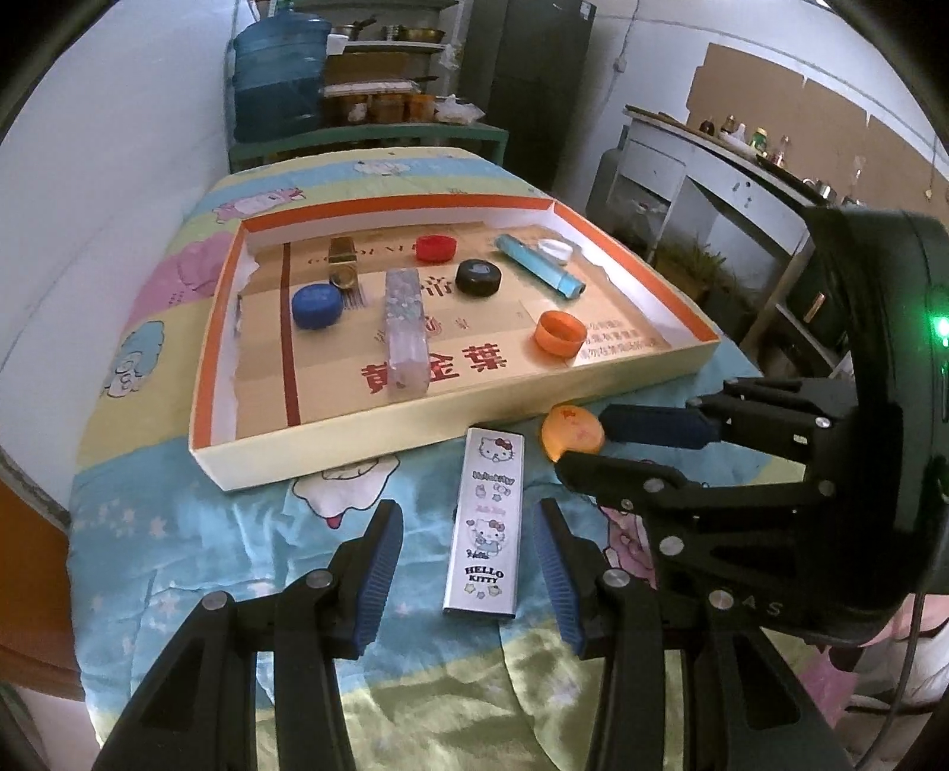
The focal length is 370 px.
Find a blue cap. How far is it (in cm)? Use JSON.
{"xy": [318, 303], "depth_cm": 18.3}
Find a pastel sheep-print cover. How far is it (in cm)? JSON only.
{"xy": [446, 691], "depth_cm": 9.7}
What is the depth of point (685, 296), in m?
0.305
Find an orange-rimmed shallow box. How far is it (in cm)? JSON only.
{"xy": [288, 402], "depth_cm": 15.9}
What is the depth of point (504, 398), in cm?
15.1
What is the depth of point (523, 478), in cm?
14.4
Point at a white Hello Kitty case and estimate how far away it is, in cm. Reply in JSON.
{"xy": [482, 566], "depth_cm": 11.9}
